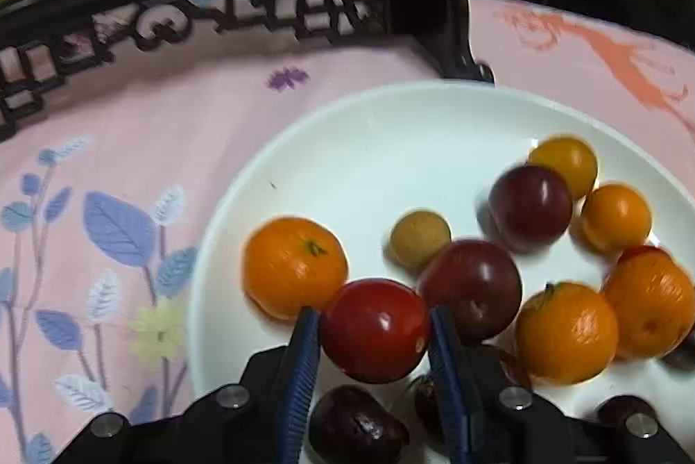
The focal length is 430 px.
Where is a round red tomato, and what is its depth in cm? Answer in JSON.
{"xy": [373, 329], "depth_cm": 11.0}
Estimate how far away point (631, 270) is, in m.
0.144
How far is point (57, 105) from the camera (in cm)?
21.5
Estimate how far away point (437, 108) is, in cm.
22.1
